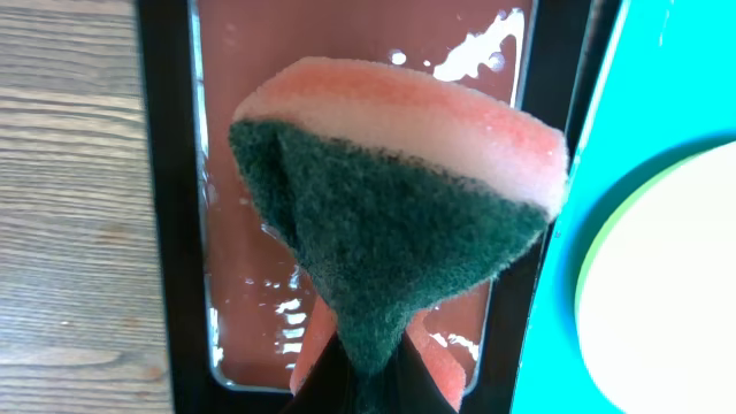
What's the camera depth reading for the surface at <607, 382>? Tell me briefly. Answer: Roughly 24.3cm.
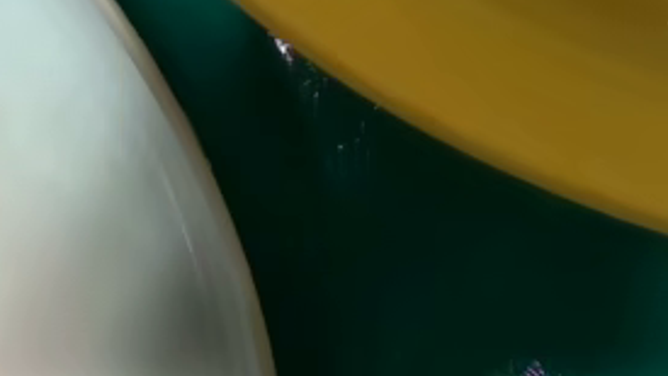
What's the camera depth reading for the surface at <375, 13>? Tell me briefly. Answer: Roughly 8.8cm.
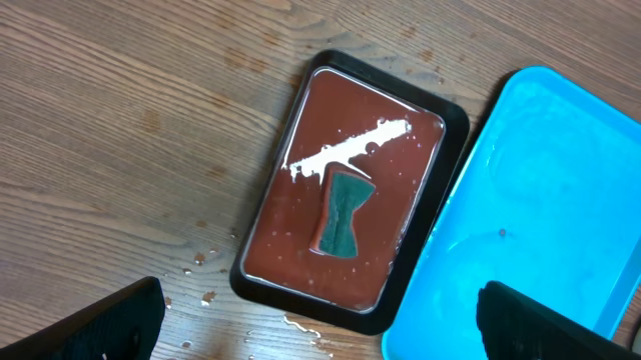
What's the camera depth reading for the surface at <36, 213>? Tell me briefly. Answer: Roughly 33.1cm.
